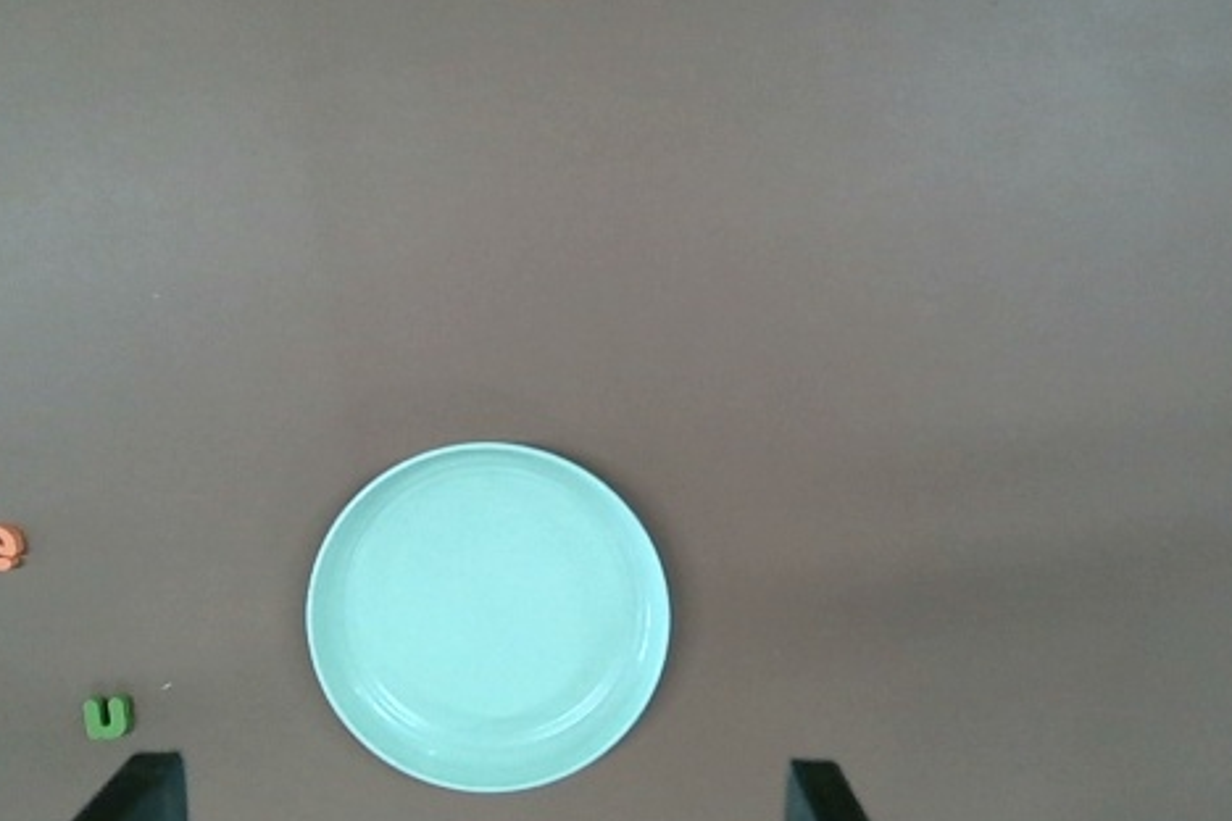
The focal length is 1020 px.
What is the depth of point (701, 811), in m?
0.594
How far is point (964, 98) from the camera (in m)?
0.543
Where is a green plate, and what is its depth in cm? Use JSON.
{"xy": [485, 614], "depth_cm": 57.4}
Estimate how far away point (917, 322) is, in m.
0.558
